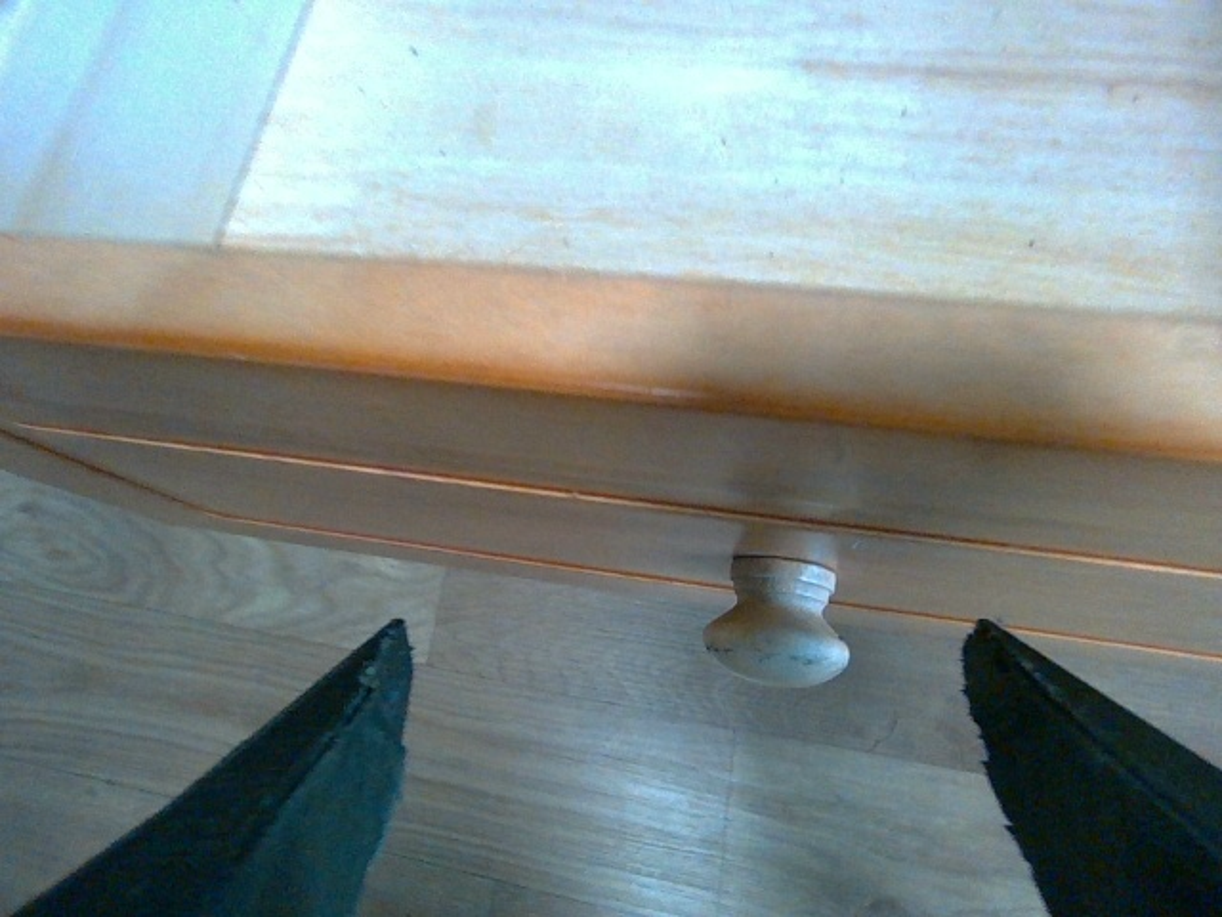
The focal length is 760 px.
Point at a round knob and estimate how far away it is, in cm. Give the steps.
Pixel: (778, 619)
Edges: (770, 686), (791, 560)
Size in pixels = √((791 - 770)² + (686 - 560)²) = 128 px
True size ≈ 2.1 cm
Distance from the camera = focal length × true size / size in pixels = 760 × 2.1 / 128 = 12.5 cm
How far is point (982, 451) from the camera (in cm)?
7.0
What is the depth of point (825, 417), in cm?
7.0
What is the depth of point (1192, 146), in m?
0.18
